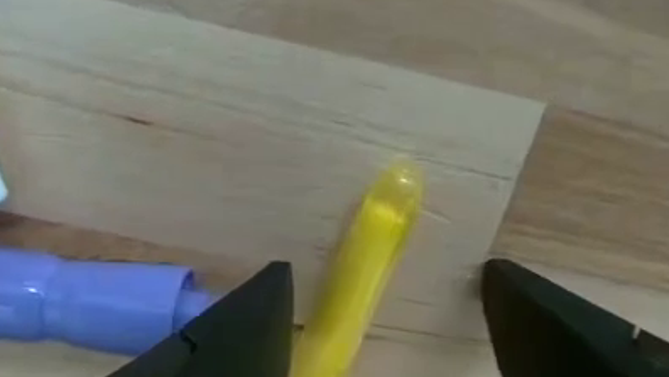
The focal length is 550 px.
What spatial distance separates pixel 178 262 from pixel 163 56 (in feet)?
0.129

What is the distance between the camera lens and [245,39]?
0.087m

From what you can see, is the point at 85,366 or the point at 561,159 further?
the point at 85,366

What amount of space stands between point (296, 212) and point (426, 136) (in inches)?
1.06

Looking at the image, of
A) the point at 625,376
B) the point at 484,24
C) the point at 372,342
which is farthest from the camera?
the point at 372,342

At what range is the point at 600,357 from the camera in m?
0.066

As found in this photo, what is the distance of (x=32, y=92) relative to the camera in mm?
91

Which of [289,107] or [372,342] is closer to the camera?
[289,107]

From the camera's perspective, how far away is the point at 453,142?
3.66 inches

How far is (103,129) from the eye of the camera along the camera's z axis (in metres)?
0.094

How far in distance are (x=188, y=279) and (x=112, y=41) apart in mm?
42

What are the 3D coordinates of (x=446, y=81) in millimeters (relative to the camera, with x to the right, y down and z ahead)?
(18, -17, 89)

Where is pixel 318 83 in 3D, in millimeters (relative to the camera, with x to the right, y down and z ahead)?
(-3, -17, 89)

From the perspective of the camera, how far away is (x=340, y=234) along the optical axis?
0.101m

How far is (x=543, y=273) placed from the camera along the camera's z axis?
0.104m

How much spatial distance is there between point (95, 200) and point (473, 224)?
6.9 centimetres

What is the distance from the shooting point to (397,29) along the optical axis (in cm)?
8.5

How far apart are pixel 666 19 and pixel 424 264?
0.057m

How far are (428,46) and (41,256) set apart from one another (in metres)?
0.073

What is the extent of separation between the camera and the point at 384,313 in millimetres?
109

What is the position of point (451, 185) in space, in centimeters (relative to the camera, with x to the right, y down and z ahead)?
(2.1, -0.1, 9.6)

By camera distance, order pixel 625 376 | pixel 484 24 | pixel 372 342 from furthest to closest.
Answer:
pixel 372 342 → pixel 484 24 → pixel 625 376
